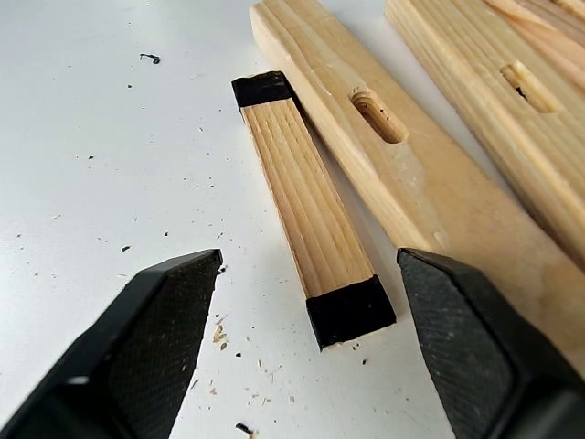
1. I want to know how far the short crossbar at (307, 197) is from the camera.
approximately 0.116m
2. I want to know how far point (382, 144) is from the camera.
approximately 0.112m
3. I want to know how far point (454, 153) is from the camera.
approximately 0.108m
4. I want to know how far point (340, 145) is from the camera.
approximately 0.121m
